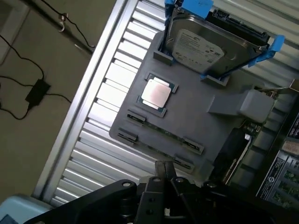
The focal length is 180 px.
### Along the viewing direction, how far away is the ram @ (163, 132)? [centimeters]
32.8 centimeters

### Which sits closer to the camera, point (55, 34) or the processor @ (156, 93), in this frame?
The processor @ (156, 93)

### From the camera, how far is the hard drive @ (205, 44)? [centimeters]
21.1 centimeters

### If I'm looking through this camera, how far away is the gray fixture @ (196, 117)? [centimeters]
32.6 centimeters

### I want to know how far the gray fixture @ (196, 117) is from the hard drive @ (205, 44). [centimeters]
14.5 centimeters

### Can you tell if point (181, 107) is more than 73 centimeters away from the camera? Return a boolean.
False

### Estimate depth: point (120, 29). [centimeters]
33.3 centimeters

### Give the depth of point (15, 110) relative to the camera. [centimeters]
121.7 centimeters

